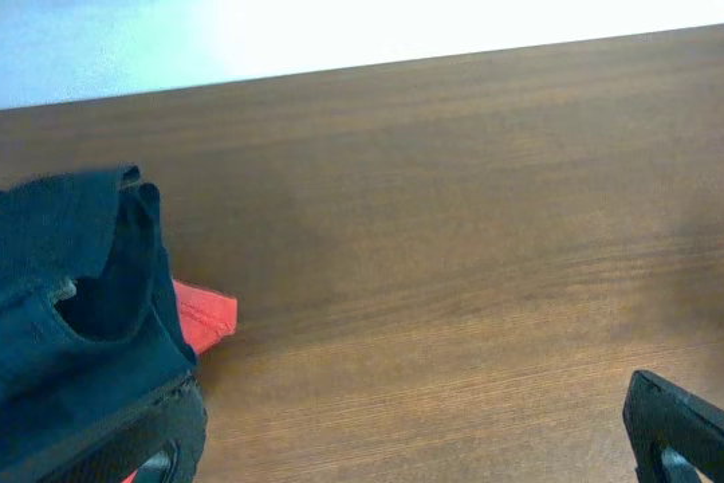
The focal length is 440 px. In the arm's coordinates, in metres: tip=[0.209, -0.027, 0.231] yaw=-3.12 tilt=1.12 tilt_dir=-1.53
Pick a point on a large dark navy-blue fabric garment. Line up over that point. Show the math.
Large dark navy-blue fabric garment: at (87, 348)
Where the gripper would land: below the picture
Error right in the picture ≈ -0.159 m
Error up in the picture ≈ 0.053 m
Picture right, in the arm's axes = (cos(yaw), sin(yaw)) = (cos(-3.12), sin(-3.12)) = (-1.000, -0.022)
Picture up, in the arm's axes = (-sin(yaw), cos(yaw)) = (0.022, -1.000)
Move = error right * picture right + error up * picture up = -0.159 * (-1.000, -0.022) + 0.053 * (0.022, -1.000) = (0.160, -0.050) m
Goal = tip + move = (0.209, -0.027) + (0.160, -0.050) = (0.369, -0.077) m
Length of the move = sqrt(0.160^2 + (-0.050)^2) = 0.168 m
Already lined up (within 0.02 m)? 0.168 >= 0.02, so no
